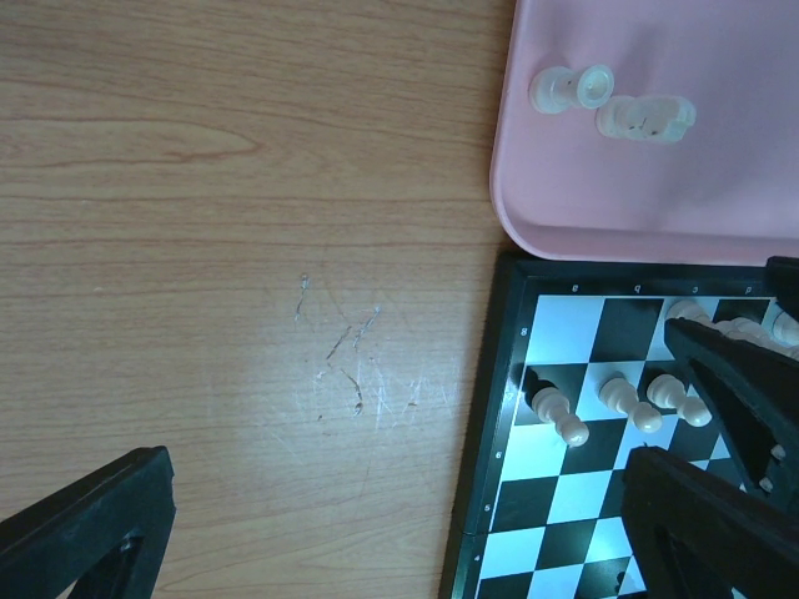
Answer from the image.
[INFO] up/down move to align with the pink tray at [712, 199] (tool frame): Up: 0.021 m
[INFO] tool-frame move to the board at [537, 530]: Right: 0.073 m; down: 0.144 m; forward: 0.109 m
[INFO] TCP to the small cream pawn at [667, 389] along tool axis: 0.119 m
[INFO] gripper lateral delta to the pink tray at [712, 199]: Right: 0.144 m
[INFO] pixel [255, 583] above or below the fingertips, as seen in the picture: Below
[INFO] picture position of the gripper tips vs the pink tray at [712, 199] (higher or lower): Lower
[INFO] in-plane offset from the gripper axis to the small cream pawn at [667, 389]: Right: 0.127 m; down: 0.063 m
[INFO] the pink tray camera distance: 0.222 m
